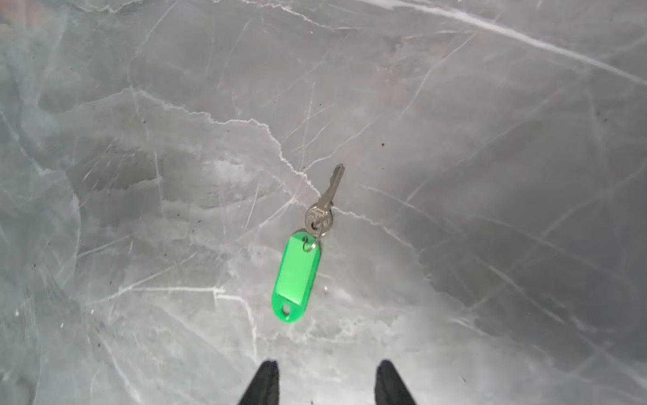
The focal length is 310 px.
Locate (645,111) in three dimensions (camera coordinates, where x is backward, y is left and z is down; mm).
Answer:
(-127, -132, -35)

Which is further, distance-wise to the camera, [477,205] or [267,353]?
[267,353]

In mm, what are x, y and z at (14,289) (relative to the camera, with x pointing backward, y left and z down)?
(-295, 289, 76)

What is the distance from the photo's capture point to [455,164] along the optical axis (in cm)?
15.4

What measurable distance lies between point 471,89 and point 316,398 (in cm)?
17.0

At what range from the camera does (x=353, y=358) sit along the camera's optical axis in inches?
6.41

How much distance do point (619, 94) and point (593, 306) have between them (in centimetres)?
8.4

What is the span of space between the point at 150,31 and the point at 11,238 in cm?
23.6

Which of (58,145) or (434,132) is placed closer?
(434,132)

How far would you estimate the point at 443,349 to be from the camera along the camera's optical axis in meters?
0.15

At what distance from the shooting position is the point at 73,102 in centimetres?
29.3

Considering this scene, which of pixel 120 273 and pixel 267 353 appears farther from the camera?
pixel 120 273

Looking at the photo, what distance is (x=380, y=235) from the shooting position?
0.539 feet

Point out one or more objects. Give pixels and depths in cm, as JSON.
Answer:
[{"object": "keys", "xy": [298, 271], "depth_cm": 17.8}, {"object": "table", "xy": [484, 121], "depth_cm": 15.1}]

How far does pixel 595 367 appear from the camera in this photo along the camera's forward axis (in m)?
0.12

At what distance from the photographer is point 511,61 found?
14.9 centimetres

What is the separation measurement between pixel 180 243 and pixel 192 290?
3.2 cm

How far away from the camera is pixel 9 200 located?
1.039ft
